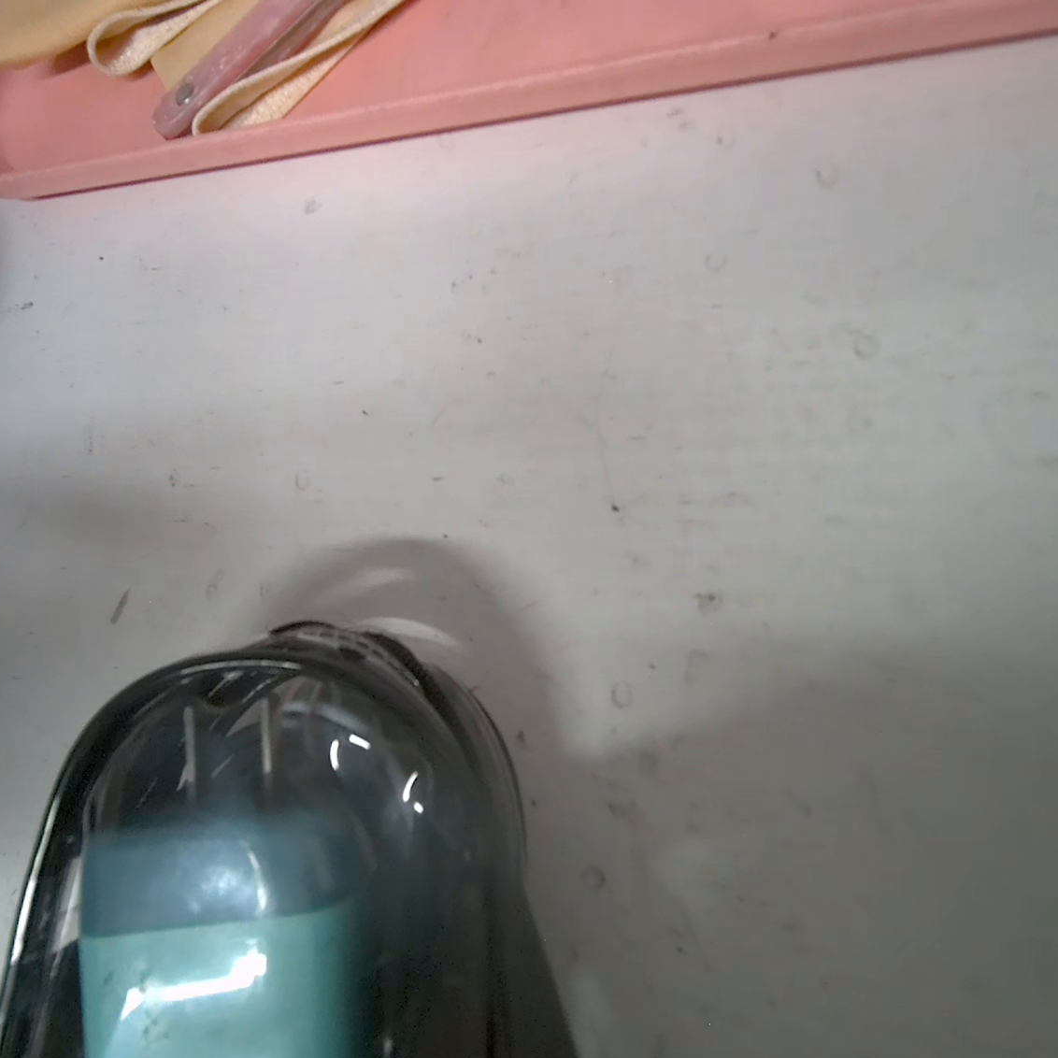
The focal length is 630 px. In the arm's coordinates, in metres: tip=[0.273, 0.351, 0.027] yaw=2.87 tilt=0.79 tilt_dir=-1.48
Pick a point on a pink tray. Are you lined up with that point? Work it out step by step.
Pink tray: at (48, 130)
Spot straight below the gripper: (523, 887)
Gap right in the image: about -0.156 m
Gap up in the image: about 0.197 m
Image right, in the arm's axes = (cos(yaw), sin(yaw)) = (cos(2.87), sin(2.87)) = (-0.963, 0.268)
Image up, in the arm's axes = (-sin(yaw), cos(yaw)) = (-0.268, -0.963)
Move = gap right * image right + gap up * image up = -0.156 * (-0.963, 0.268) + 0.197 * (-0.268, -0.963) = (0.097, -0.232) m
New position = tip + move = (0.273, 0.351) + (0.097, -0.232) = (0.370, 0.119) m
Distance to move = sqrt(0.097^2 + (-0.232)^2) = 0.251 m
Lined up (within 0.02 m)? 0.251 >= 0.02, so no
